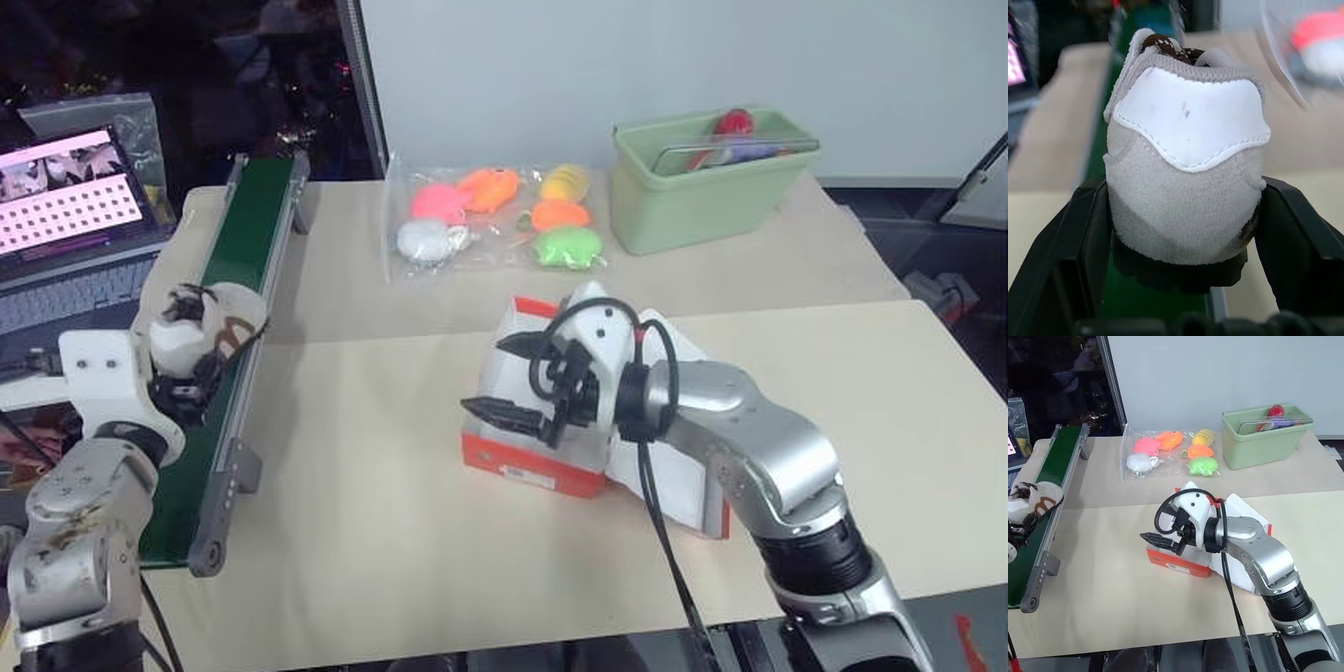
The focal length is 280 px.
distance camera to the point at (1107, 156):
0.087 metres.
the sneaker at pixel (1185, 154) depth (from camera):
0.076 metres.
depth at the point at (1255, 213):
0.087 metres.
the point at (1143, 205) camera range:
0.080 metres.
camera range to the point at (1154, 135):
0.078 metres.
camera range to the point at (1313, 215):
0.073 metres.
the point at (1313, 215) distance from the sneaker at pixel (1185, 154):
0.037 metres.
